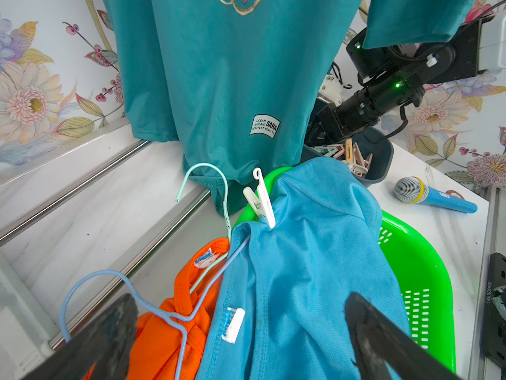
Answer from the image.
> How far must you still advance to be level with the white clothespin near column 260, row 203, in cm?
Looking down the gripper's axis, the fingertips are behind the white clothespin near column 260, row 203 by 17.6 cm.
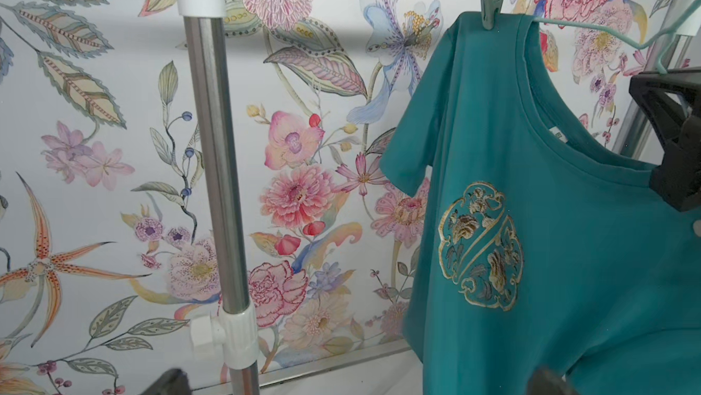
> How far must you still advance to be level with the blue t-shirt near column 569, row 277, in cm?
Looking down the gripper's axis, the fingertips are behind the blue t-shirt near column 569, row 277 by 19.2 cm.
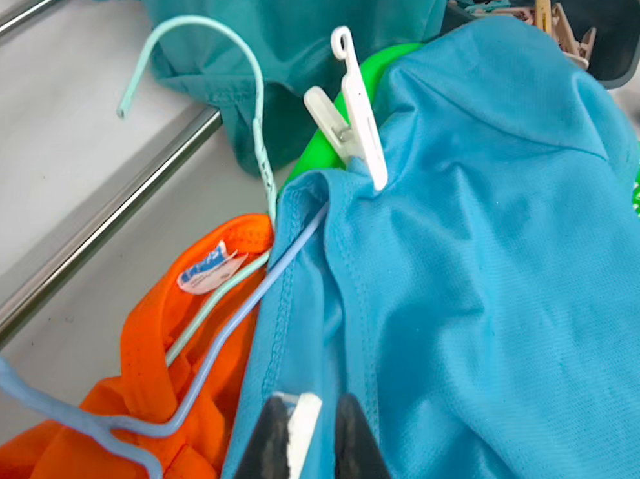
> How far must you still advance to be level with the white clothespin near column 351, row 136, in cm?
Looking down the gripper's axis, the fingertips are behind the white clothespin near column 351, row 136 by 14.1 cm.
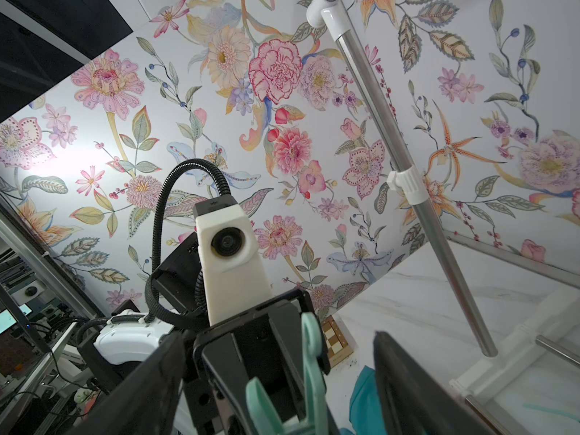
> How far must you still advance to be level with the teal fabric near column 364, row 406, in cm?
Looking down the gripper's axis, the fingertips are behind the teal fabric near column 364, row 406 by 15.9 cm.
